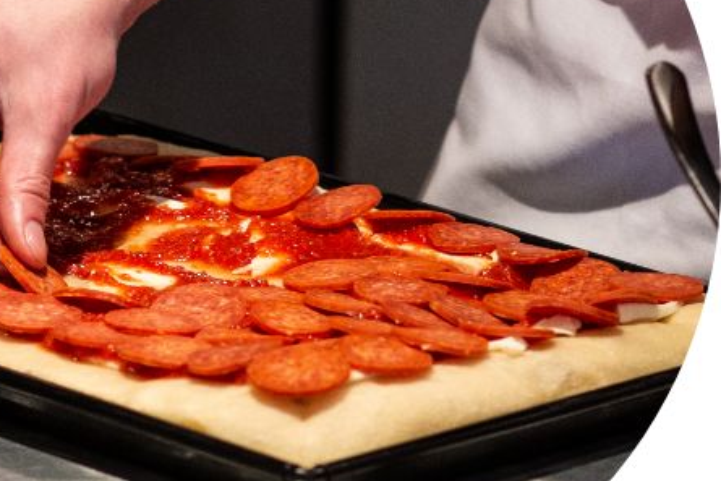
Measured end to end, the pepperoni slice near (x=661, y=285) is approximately 0.05 metres.
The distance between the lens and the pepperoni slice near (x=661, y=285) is 1.33 metres.
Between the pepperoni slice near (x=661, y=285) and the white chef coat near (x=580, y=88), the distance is 0.23 metres.
